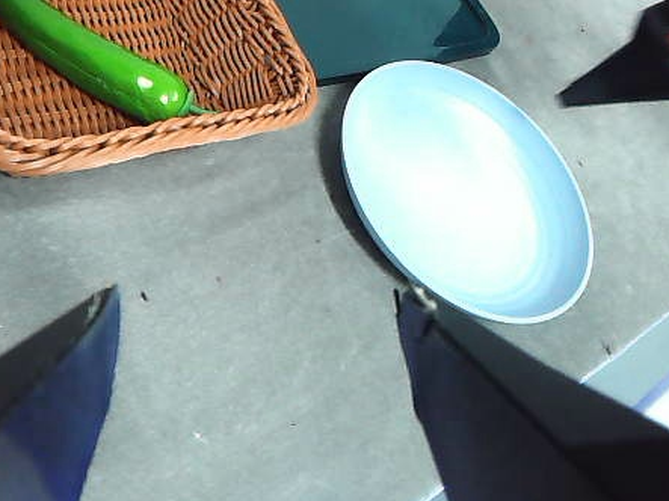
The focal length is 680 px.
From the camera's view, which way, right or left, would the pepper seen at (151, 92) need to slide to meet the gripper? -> Right.
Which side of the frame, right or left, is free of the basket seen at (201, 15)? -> Right.
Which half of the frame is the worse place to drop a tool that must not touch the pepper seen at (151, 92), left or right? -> Left.
